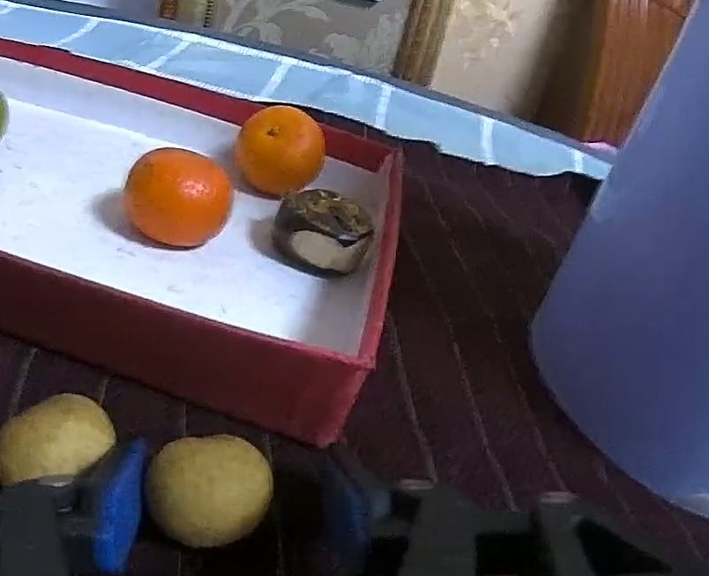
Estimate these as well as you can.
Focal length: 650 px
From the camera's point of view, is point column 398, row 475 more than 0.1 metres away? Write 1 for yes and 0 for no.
1
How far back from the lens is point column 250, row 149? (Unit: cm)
29.8 centimetres
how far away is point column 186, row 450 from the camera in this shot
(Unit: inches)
5.6 inches
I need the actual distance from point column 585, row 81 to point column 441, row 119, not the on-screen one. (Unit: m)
0.569 metres
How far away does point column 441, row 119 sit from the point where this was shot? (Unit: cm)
53.2 centimetres
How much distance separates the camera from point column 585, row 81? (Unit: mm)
975 millimetres
